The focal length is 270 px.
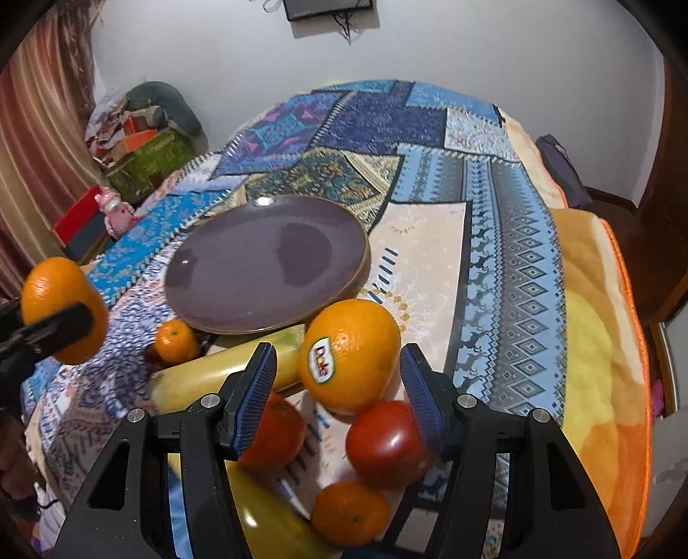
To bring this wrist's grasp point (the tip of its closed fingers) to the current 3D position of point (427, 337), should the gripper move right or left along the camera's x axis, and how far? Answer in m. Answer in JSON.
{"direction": "right", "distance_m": 0.061}

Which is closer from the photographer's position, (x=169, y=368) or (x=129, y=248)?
(x=169, y=368)

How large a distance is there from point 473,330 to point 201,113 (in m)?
1.766

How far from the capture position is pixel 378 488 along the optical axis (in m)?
0.101

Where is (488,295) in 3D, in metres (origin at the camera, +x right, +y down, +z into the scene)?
(0.110, 0.007, 0.169)

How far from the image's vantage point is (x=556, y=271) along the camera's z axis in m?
0.151

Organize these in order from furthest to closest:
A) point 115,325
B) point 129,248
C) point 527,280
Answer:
point 129,248 > point 115,325 > point 527,280

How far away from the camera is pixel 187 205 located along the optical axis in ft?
1.275

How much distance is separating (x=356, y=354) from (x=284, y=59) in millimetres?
1469

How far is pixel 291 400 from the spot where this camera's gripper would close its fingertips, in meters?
0.054

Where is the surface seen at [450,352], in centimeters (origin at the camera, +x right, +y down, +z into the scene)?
(7.4, 4.4, 15.7)

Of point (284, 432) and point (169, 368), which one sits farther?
point (169, 368)

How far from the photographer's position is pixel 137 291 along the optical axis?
0.249 m

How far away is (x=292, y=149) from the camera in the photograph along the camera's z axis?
40.9 cm

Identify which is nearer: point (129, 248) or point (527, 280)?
point (527, 280)

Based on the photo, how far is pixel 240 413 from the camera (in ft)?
0.236

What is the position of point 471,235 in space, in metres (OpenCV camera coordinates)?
(0.116, -0.043, 0.204)

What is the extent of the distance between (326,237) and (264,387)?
7.14 inches

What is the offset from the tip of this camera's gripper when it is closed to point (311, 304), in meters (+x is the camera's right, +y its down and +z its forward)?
(-0.018, -0.023, 0.059)

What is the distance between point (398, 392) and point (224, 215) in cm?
26.6

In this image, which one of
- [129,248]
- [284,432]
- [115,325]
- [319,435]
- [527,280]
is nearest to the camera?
[284,432]

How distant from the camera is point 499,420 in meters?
0.062

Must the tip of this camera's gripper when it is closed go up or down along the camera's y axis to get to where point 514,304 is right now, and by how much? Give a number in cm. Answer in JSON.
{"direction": "up", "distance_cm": 2.3}

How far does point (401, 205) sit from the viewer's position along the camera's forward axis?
0.284 meters

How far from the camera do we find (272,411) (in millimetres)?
119

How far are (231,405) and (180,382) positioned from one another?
0.297 ft

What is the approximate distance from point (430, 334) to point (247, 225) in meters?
0.223
